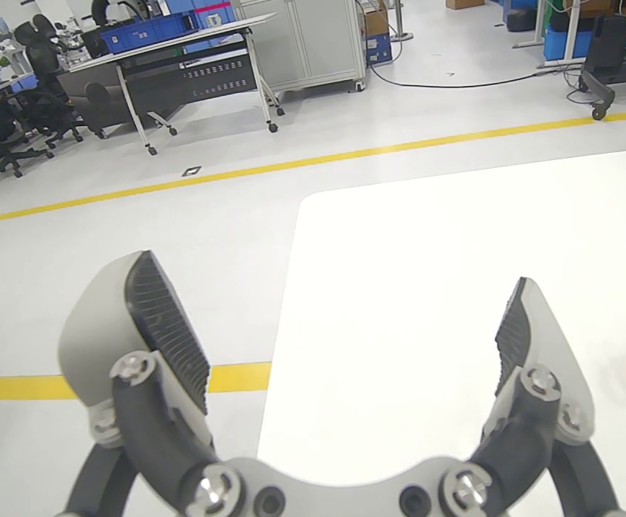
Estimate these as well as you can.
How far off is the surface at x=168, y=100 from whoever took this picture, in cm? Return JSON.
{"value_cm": 280.9}
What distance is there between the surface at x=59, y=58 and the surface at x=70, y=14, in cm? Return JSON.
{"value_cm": 43.9}
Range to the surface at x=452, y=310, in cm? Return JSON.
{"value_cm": 32.5}
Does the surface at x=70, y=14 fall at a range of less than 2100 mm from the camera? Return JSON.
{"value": false}
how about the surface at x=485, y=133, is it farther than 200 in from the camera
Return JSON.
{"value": false}
